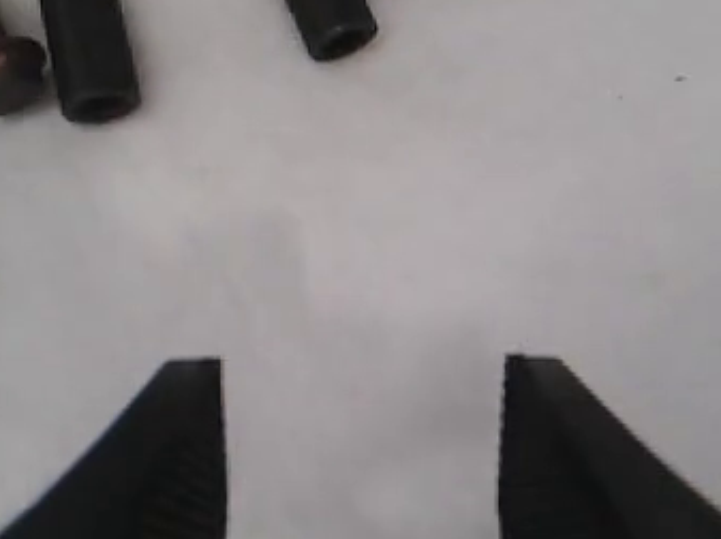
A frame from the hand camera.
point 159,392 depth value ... 0.107 m.
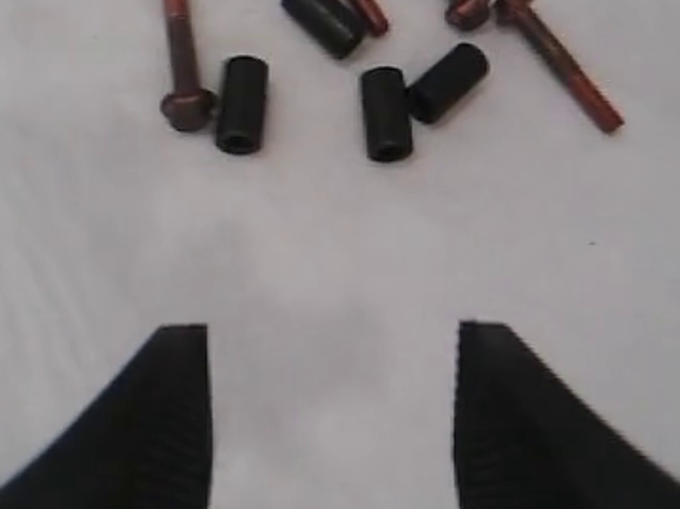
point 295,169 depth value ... 0.337 m.
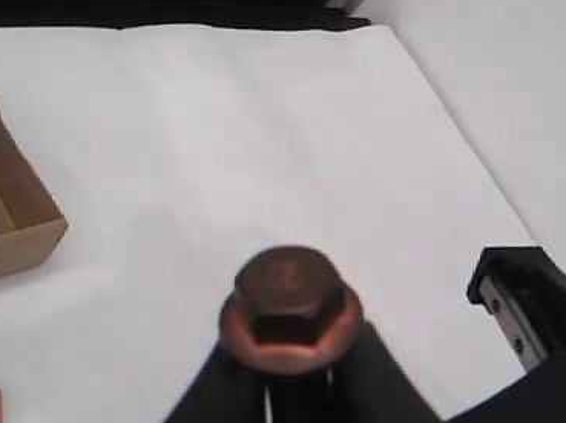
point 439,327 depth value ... 0.613 m.
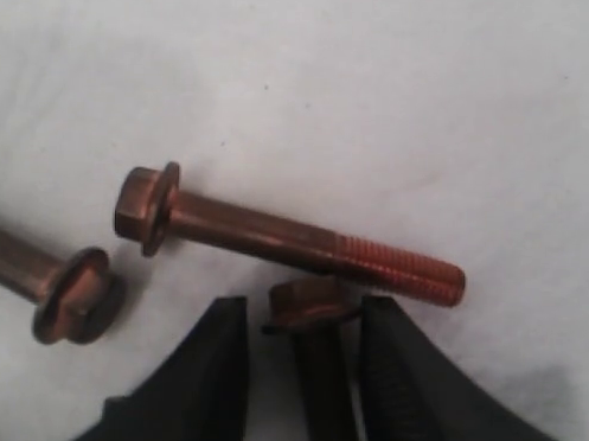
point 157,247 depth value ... 0.106 m.
